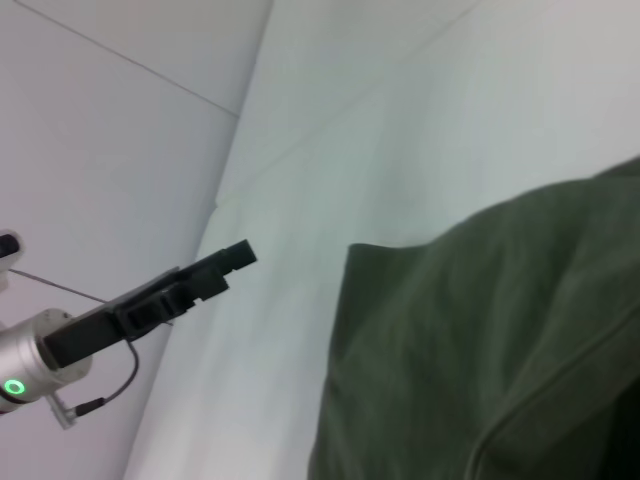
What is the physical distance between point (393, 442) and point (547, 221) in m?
0.130

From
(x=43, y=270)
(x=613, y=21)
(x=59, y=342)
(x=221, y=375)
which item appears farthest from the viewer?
(x=43, y=270)

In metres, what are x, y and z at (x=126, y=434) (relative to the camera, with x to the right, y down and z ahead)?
(-0.289, 0.278, 0.887)

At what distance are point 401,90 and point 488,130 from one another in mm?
158

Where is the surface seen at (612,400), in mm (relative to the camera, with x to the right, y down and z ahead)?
(104, 57, 223)

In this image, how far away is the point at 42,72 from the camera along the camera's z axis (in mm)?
919

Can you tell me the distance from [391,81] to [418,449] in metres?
0.387

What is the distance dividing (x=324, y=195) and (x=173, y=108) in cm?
51.0

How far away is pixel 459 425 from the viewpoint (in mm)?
274

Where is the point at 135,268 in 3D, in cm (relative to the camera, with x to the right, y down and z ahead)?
(-29.5, 4.0, 94.6)

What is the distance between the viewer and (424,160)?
1.552 feet

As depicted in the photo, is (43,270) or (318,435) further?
(43,270)

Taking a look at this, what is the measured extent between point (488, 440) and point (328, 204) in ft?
1.224

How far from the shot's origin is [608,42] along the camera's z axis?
1.137ft

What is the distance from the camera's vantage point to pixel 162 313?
1.443 feet

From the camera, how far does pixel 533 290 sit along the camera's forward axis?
264mm

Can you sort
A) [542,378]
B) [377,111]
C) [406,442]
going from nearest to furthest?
[542,378] < [406,442] < [377,111]

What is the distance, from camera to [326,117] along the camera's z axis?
0.698 meters

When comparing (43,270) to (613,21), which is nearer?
(613,21)

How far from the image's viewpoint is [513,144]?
386 millimetres

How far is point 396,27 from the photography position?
0.618 meters

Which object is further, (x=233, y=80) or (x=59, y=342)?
(x=233, y=80)

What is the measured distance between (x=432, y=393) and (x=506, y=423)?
0.151 ft
